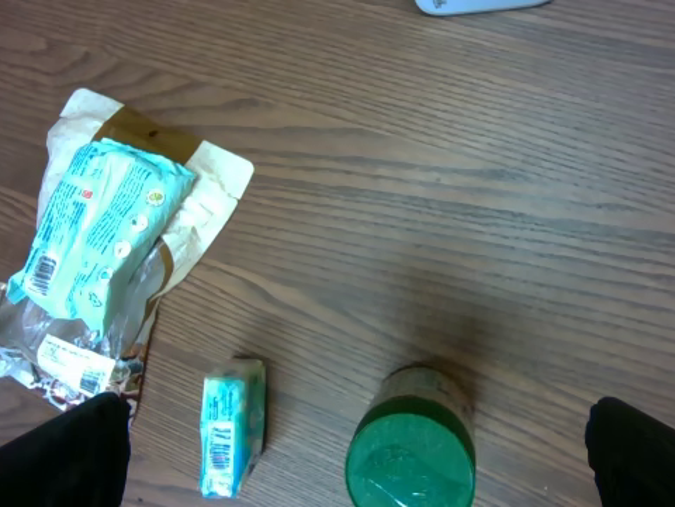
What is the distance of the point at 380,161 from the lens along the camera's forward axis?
30.6 cm

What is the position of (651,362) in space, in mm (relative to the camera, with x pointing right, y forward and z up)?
(193, 265, -67)

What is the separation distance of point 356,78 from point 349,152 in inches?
2.00

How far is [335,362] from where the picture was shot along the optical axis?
31.9 centimetres

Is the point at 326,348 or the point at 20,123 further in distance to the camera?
the point at 20,123

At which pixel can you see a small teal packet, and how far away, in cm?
(231,426), 28.5 cm

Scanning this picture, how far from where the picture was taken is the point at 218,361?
343mm

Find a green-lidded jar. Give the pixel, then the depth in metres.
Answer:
[412,454], 0.220 metres

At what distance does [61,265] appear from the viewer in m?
0.30

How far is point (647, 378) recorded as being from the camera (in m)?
0.27

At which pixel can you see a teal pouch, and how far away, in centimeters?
(90, 228), 30.3 centimeters

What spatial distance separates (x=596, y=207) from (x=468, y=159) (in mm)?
85

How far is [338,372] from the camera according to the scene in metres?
0.32

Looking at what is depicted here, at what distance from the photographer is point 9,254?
390 millimetres

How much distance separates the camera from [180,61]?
1.129 feet

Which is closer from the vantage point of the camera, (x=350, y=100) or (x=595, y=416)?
(x=595, y=416)

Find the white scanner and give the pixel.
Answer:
[480, 4]

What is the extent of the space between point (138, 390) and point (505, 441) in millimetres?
268

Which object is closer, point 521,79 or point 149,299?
point 521,79

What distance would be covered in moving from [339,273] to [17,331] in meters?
0.22

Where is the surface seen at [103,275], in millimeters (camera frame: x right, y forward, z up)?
(-145, 293, -14)
